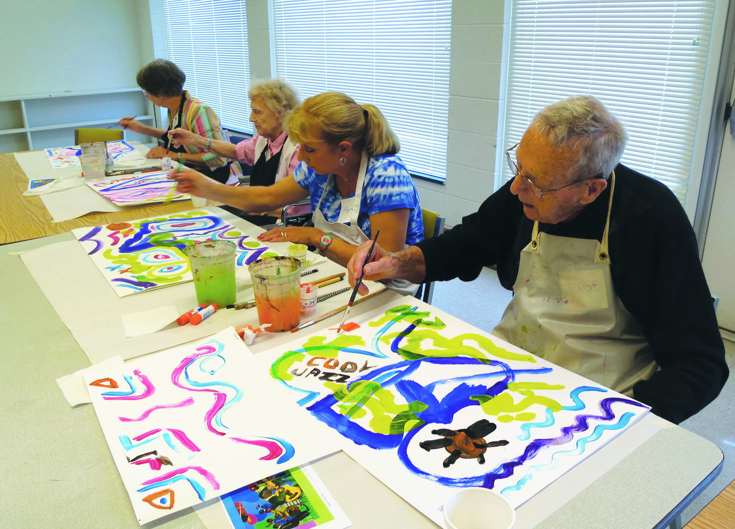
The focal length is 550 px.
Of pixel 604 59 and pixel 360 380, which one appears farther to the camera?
pixel 604 59

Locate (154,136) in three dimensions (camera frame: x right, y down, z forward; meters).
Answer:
(-1.44, -0.87, 3.73)

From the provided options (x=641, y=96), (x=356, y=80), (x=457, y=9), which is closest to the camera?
(x=641, y=96)

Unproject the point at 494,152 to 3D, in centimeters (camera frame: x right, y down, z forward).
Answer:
(72, -63, 310)

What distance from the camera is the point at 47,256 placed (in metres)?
1.70

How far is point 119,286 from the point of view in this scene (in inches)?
57.9

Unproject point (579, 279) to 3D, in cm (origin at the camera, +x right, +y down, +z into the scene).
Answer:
(48, 4, 126)

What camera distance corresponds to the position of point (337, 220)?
1.97m

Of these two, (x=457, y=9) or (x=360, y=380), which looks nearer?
(x=360, y=380)

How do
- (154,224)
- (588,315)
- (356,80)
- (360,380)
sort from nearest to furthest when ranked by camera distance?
(360,380) → (588,315) → (154,224) → (356,80)

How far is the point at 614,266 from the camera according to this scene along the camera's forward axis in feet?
4.00

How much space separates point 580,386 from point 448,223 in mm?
2577

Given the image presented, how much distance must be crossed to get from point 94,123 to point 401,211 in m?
5.55

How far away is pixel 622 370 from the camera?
125 centimetres

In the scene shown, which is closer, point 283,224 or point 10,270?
point 10,270

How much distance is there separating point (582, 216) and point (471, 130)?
2071 millimetres

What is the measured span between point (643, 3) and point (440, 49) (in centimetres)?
121

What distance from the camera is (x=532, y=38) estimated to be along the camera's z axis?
113 inches

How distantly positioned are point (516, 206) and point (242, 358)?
2.59ft

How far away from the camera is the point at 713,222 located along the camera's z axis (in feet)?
7.99

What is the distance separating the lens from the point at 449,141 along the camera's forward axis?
3.34m

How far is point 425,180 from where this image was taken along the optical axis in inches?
144

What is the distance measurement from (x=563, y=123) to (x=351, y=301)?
1.97ft
